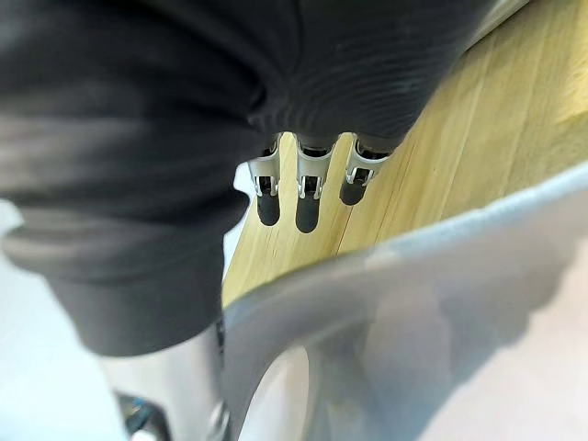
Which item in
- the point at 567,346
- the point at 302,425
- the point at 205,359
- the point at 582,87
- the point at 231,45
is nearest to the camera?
the point at 231,45

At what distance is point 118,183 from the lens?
4.2 centimetres

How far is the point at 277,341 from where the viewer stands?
15.2 cm

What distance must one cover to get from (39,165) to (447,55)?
7.8 centimetres

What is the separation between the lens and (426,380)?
13.4 cm

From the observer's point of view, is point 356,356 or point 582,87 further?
point 356,356

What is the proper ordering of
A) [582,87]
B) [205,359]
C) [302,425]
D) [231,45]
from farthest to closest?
1. [302,425]
2. [582,87]
3. [205,359]
4. [231,45]

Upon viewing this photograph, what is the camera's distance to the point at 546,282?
0.122 metres

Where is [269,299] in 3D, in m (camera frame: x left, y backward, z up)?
(0.008, -0.135, -0.033)

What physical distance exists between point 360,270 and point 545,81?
102mm

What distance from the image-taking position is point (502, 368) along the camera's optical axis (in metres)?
0.122

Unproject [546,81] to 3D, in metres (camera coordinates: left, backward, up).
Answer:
(-0.096, -0.101, 0.056)

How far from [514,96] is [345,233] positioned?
120 mm

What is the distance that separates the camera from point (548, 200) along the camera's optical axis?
0.111m

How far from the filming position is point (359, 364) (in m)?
0.151

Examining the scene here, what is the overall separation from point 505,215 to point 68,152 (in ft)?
0.488

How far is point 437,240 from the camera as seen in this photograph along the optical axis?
12.9cm

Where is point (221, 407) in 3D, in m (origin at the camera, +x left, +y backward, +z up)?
(0.018, -0.078, -0.049)

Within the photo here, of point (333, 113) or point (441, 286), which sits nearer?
point (333, 113)

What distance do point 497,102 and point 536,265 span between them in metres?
0.074

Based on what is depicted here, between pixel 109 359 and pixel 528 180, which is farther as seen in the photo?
pixel 528 180

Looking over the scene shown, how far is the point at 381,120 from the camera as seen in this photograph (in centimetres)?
8.0
